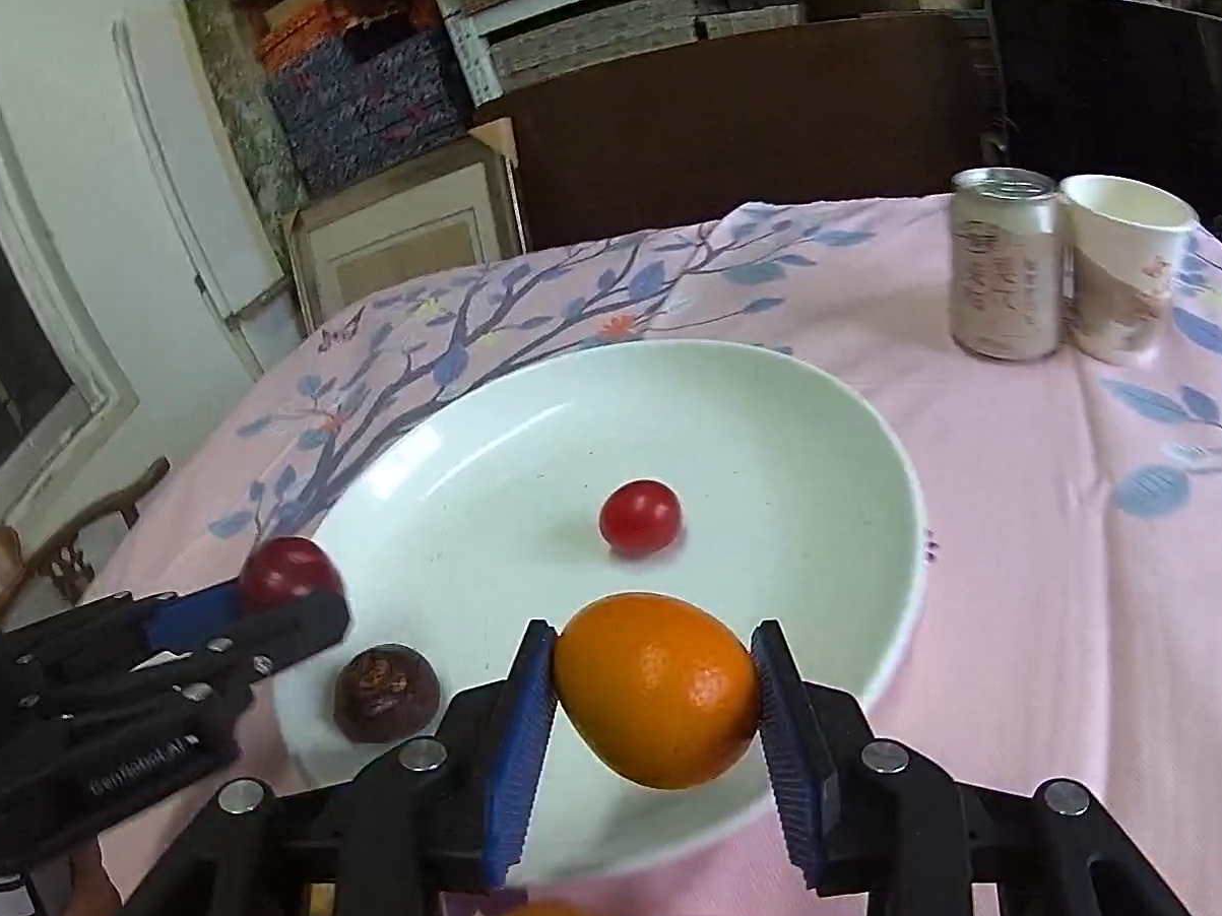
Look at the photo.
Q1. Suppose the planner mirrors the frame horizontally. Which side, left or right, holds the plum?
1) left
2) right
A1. 2) right

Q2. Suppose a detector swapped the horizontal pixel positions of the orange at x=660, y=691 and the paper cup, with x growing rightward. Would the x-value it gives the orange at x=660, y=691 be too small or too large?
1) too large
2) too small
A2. 1) too large

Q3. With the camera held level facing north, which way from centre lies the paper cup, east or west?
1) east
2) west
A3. 1) east

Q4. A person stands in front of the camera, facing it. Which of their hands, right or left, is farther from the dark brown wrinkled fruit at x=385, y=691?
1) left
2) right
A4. 1) left

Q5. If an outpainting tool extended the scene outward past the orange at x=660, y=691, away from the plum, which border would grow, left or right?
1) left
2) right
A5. 2) right

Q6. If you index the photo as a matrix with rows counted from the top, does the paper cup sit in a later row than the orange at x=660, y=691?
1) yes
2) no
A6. 2) no

